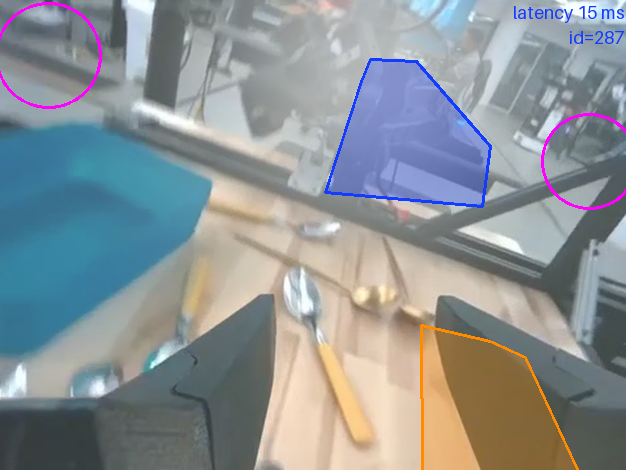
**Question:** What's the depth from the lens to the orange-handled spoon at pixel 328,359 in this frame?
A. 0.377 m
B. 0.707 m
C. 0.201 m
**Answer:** A.

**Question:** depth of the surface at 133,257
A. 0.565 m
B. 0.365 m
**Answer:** B.

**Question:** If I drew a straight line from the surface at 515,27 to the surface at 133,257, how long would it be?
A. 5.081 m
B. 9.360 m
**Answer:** A.

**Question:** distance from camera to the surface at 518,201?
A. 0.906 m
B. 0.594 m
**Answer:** B.

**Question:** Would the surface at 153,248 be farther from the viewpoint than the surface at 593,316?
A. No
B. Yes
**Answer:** A.

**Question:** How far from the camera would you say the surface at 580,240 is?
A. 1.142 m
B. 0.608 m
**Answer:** B.

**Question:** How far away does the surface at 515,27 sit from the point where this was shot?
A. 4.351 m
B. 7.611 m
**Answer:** A.

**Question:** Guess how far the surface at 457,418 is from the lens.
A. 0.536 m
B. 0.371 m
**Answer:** B.

